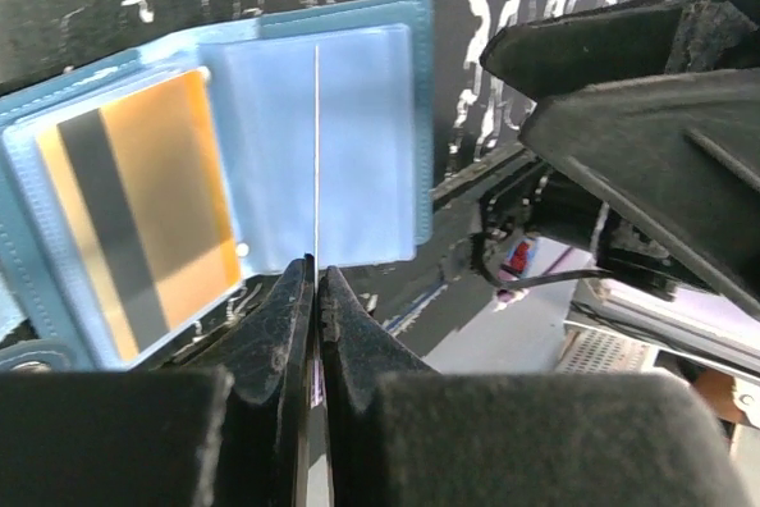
gripper opening for the gold credit card at x=131, y=155 ... 2.1 inches.
